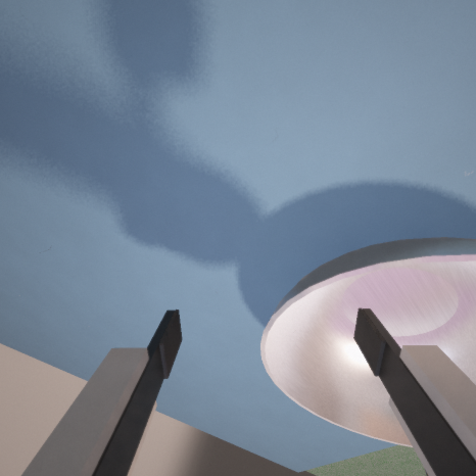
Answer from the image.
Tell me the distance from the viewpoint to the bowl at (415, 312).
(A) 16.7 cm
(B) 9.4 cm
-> (A)
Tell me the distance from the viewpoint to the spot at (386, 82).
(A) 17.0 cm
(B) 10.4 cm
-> (B)
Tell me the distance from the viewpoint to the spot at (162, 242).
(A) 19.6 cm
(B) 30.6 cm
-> (A)
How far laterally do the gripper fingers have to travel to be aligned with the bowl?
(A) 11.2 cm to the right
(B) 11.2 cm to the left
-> (A)
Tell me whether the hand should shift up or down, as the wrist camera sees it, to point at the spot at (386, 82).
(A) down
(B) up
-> (B)
